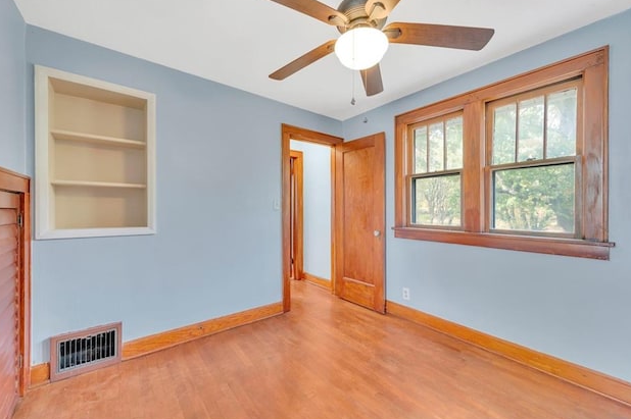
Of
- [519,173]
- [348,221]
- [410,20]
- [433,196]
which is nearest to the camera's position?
[410,20]

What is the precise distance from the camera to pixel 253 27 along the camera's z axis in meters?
1.86

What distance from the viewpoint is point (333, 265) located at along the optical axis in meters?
3.88

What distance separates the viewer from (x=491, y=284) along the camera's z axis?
2.30m

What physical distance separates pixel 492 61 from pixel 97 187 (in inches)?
136

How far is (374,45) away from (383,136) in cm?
197

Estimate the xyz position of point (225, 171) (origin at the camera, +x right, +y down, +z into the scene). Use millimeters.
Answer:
(-911, -381, 2742)

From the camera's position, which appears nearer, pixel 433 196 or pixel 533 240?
pixel 533 240

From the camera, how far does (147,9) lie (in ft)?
5.62

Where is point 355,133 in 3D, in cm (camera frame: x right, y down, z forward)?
(54, -102, 359)

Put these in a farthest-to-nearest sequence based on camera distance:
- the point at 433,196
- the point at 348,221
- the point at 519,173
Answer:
the point at 348,221, the point at 433,196, the point at 519,173

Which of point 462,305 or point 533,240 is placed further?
point 462,305

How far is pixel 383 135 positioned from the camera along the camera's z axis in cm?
318

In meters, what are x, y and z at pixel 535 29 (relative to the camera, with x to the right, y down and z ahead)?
(1.52, -1.25, 1.86)

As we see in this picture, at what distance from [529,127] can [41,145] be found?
11.9 feet

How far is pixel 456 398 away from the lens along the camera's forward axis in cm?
173

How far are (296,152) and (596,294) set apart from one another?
3.90m

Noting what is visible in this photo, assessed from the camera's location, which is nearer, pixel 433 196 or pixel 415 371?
pixel 415 371

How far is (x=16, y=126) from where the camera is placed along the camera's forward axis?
170 centimetres

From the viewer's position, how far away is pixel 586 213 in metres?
1.84

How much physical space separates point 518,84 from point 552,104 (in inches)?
11.7

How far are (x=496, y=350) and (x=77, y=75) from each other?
3.92 m

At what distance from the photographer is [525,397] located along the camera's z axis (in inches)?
68.1
